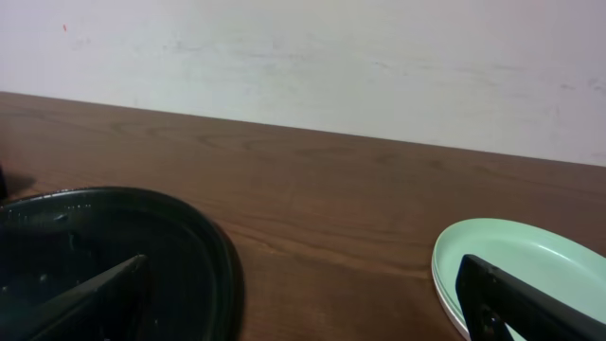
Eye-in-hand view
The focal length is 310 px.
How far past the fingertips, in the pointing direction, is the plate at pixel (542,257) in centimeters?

18.7cm

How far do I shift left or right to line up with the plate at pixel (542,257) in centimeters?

Right 25.7cm

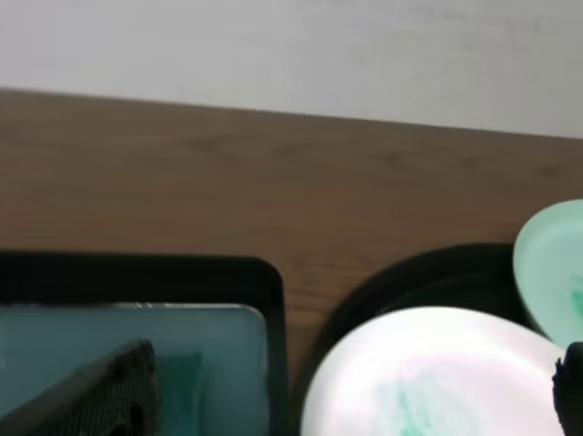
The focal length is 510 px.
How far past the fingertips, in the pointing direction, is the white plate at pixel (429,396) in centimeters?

13.5cm

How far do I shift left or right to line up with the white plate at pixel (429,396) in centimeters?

Right 4.0cm

